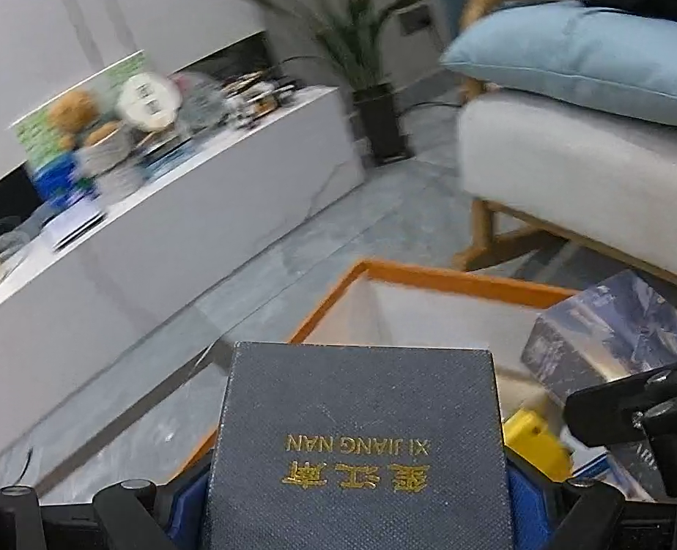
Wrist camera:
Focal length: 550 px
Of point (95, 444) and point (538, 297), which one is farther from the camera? point (95, 444)
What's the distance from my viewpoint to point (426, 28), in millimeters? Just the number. 1891
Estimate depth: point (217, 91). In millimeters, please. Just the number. 1411
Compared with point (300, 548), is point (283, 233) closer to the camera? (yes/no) No.
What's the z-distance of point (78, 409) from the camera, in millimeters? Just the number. 1151
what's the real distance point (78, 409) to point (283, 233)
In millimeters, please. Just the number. 696
